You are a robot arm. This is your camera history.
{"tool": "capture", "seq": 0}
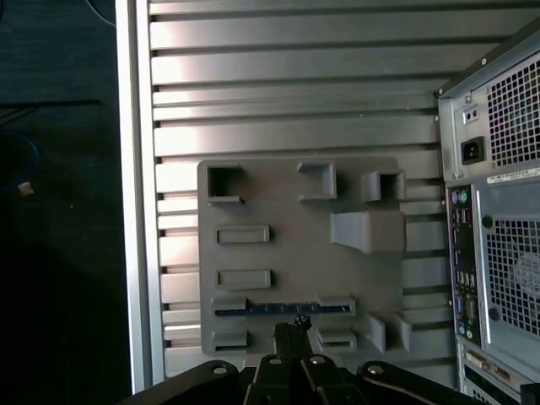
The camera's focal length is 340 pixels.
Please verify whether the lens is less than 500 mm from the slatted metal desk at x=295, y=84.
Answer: yes
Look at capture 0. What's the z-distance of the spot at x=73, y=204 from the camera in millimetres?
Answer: about 1178 mm
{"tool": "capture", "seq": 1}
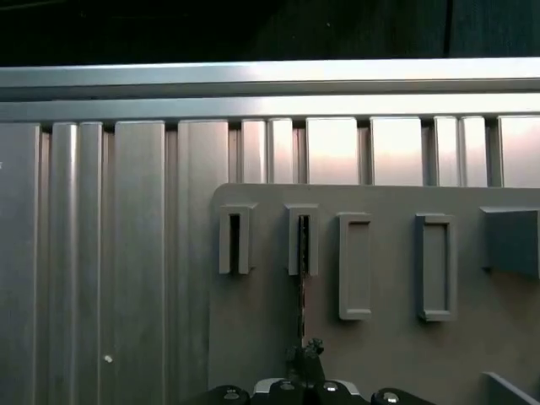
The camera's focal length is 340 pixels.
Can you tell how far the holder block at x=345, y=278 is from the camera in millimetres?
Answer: about 186 mm
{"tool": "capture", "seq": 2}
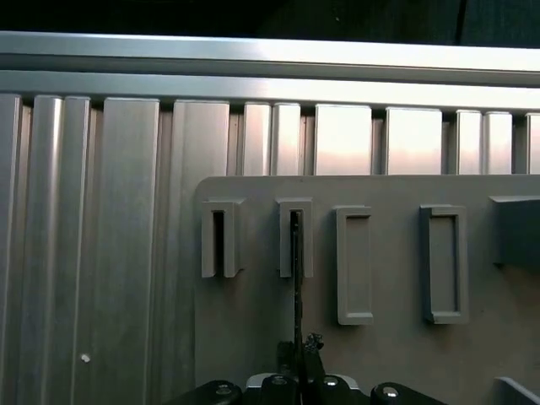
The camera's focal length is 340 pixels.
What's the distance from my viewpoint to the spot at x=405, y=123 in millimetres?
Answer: about 185 mm
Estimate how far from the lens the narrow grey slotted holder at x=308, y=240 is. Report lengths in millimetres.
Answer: about 166 mm
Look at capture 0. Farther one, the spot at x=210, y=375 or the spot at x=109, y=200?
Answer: the spot at x=109, y=200
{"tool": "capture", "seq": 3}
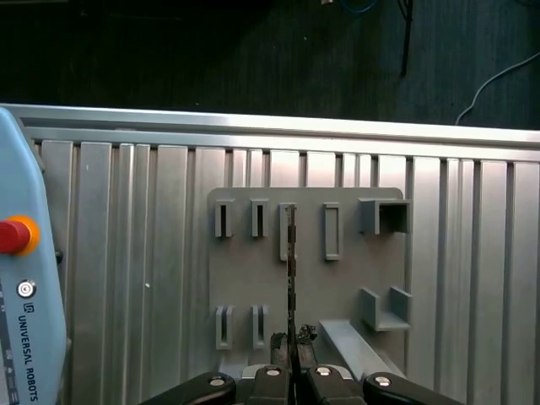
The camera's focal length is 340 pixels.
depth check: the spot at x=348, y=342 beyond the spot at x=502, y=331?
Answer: no
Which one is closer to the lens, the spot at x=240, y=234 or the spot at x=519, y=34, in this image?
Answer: the spot at x=240, y=234
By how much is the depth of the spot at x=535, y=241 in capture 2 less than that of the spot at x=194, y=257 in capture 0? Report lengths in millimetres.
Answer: 206 mm
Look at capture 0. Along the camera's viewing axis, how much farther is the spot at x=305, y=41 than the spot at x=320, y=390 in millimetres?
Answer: about 276 mm
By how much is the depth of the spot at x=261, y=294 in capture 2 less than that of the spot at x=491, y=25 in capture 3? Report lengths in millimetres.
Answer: 1086 mm
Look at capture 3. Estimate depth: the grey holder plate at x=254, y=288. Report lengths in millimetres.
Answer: about 349 mm
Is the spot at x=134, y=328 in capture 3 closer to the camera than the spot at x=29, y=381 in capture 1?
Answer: no
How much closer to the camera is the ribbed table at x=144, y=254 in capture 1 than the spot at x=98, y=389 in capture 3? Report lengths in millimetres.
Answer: 144 mm
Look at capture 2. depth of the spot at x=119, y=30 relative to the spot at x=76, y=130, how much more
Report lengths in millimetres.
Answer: about 823 mm
